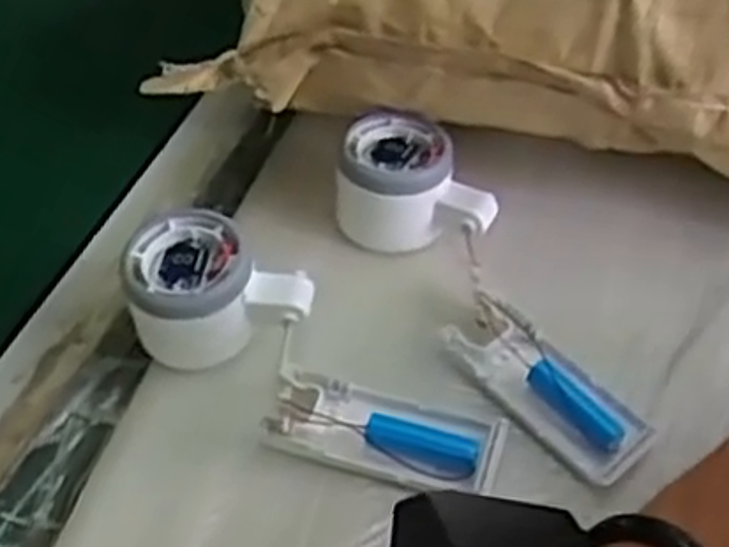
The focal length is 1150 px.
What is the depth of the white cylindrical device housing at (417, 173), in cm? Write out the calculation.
Edges: (335, 201), (498, 202)
True span ≈ 8.5 cm
Span in pixels = √((498 - 335)² + (202 - 201)²) = 163 px
Depth = focal length · true span / span in pixels = 1150 · 8.5 / 163 = 60.0 cm
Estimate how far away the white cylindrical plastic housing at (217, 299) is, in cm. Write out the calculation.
Edges: (123, 289), (314, 289)
True span ≈ 9.1 cm
Span in pixels = 314 - 123 = 191 px
Depth = focal length · true span / span in pixels = 1150 · 9.1 / 191 = 54.8 cm
